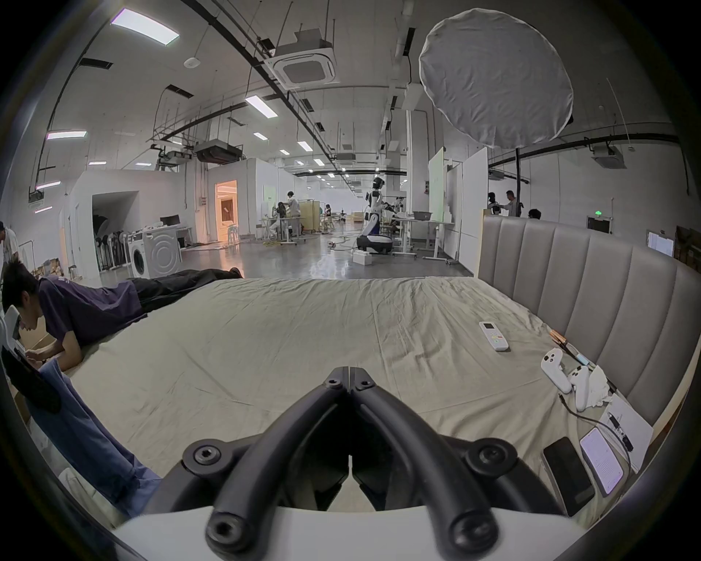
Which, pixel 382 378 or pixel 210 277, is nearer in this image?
pixel 382 378

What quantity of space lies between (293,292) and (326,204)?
6.862 metres

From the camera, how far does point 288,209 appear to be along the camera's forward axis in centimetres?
643.2

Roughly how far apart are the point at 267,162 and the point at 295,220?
2.960m

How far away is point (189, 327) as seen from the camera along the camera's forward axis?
545 mm

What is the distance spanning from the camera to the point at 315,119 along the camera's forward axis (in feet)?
19.774

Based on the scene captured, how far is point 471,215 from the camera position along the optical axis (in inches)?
103.87

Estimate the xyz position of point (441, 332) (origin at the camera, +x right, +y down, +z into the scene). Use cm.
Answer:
(25.9, 15.0, 54.7)

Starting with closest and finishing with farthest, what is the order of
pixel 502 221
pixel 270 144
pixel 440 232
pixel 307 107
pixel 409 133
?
pixel 502 221
pixel 440 232
pixel 409 133
pixel 307 107
pixel 270 144

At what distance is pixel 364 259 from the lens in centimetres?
323.6

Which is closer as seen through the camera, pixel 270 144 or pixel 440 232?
pixel 440 232

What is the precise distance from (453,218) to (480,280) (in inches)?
116.39

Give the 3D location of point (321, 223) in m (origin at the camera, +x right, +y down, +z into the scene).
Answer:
(-1.047, -2.023, 7.084)

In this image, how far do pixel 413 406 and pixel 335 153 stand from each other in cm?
857.0

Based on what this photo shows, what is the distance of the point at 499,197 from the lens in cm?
689.9

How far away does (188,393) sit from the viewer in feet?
0.980

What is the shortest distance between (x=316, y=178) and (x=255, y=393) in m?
7.753

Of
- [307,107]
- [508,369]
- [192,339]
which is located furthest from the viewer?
[307,107]

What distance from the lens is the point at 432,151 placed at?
500.1 centimetres

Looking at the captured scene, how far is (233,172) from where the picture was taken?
607.9 cm

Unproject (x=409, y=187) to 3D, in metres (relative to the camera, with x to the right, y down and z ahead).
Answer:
(1.680, -2.652, 5.376)

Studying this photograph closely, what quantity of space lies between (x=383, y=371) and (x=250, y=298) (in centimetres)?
62.6
